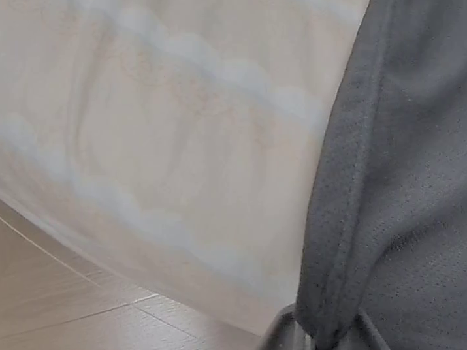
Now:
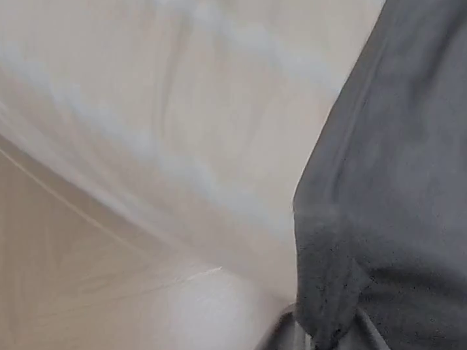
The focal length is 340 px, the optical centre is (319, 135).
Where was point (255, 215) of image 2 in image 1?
[181, 247]
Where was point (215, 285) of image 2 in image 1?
[161, 308]
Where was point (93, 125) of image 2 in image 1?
[8, 142]
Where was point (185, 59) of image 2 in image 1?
[107, 70]
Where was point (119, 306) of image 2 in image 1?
[61, 332]
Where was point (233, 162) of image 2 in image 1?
[155, 188]
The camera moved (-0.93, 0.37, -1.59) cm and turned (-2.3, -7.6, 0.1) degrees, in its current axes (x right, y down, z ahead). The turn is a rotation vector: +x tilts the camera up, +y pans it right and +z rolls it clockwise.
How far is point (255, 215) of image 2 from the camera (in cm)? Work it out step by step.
Same point in image 1: (181, 247)
Lens distortion: too large to triangulate
Depth by eye ≈ 15.6 cm
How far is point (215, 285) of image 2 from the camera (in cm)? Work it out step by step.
Same point in image 1: (161, 308)
Lens distortion: too large to triangulate
Depth by eye ≈ 51.6 cm
